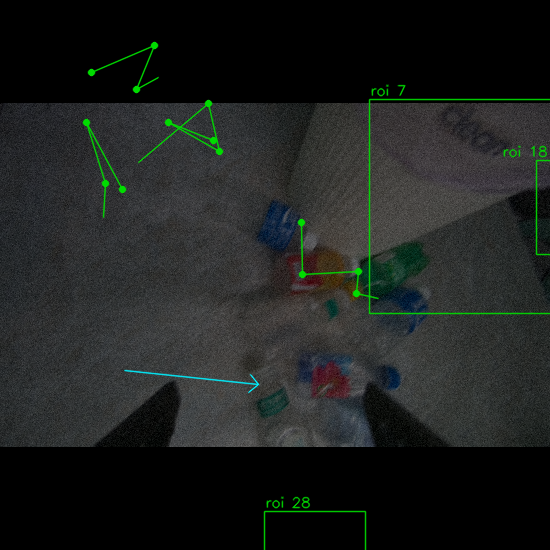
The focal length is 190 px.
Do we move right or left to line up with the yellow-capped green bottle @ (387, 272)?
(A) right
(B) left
(A)
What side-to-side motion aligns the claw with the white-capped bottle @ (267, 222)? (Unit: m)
Left: 0.001m.
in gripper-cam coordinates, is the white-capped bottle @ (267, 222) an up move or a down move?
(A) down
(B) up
(B)
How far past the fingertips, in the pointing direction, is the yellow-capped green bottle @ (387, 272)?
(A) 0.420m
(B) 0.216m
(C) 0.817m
(B)
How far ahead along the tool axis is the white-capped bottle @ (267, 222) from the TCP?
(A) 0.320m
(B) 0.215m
(B)
